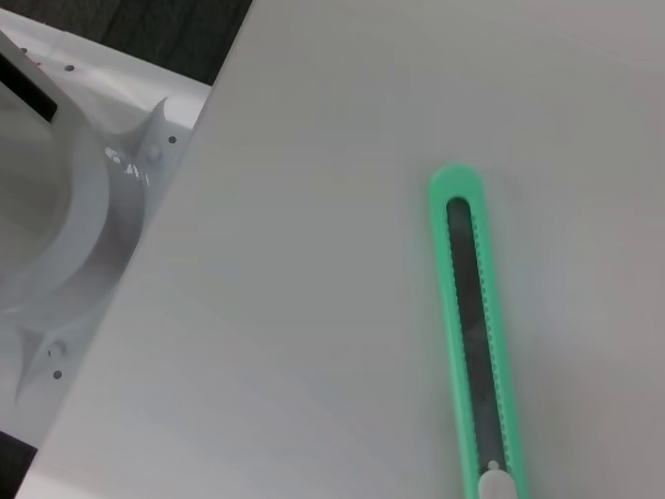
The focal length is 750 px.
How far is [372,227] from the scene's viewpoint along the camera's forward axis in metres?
0.211

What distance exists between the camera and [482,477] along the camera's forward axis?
0.184 m

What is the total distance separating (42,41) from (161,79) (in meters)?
0.123

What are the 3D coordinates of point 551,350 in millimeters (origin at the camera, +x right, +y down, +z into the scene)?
(58, 27, 200)

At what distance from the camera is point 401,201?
8.33 inches

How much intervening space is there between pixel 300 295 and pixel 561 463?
0.264ft

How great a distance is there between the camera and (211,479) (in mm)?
200

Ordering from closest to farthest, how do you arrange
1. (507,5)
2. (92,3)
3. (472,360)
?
(472,360), (507,5), (92,3)

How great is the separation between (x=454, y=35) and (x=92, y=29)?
92.6 cm

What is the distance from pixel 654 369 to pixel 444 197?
0.070 meters

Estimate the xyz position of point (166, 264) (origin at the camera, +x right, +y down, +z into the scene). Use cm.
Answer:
(-4.7, 0.4, 21.3)

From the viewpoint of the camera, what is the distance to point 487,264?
0.200m

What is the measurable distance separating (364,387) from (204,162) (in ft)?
0.261

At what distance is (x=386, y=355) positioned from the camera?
0.203 metres

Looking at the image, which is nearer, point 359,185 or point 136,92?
point 359,185

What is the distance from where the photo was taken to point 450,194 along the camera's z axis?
20.5cm

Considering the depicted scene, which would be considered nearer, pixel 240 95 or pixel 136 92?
pixel 240 95

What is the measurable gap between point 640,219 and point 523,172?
33 millimetres

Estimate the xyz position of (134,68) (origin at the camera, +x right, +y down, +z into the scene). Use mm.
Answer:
(-186, -170, 704)

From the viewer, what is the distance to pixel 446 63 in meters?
0.220

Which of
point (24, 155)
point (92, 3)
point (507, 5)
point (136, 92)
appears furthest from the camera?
point (92, 3)

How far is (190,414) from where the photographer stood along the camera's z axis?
203 mm

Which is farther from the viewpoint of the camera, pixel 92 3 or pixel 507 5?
pixel 92 3
